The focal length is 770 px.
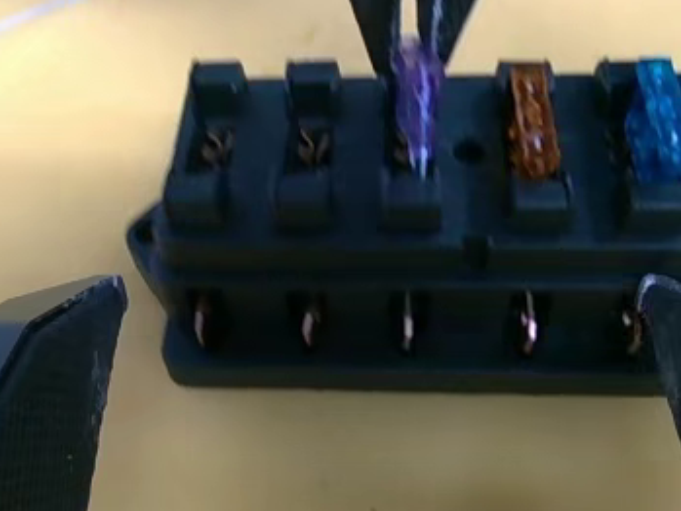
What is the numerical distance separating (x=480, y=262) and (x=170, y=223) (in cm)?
4.6

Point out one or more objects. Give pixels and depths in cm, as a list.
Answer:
- orange fuse (527, 121): 11.4 cm
- black fuse box (486, 242): 11.0 cm
- blue fuse (656, 121): 10.9 cm

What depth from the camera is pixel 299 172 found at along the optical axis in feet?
0.38

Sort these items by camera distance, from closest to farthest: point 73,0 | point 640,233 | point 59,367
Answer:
point 59,367
point 640,233
point 73,0

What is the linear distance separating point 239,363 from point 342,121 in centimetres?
4.2

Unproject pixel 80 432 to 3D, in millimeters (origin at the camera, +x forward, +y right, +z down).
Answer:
(84, -29, 20)

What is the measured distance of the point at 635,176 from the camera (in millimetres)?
110

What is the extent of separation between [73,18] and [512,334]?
121 mm

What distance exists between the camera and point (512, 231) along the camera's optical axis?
110mm

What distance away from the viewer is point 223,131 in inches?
4.78

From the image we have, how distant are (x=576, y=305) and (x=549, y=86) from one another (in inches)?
1.31

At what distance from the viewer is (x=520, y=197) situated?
4.25 inches

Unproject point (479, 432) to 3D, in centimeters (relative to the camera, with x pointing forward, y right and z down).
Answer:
(12.3, 2.2, 2.8)

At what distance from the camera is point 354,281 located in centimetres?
11.3

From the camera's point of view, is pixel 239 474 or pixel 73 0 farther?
pixel 73 0

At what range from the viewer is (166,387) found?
0.13 meters

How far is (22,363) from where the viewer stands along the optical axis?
69 mm

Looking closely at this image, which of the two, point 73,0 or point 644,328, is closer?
point 644,328
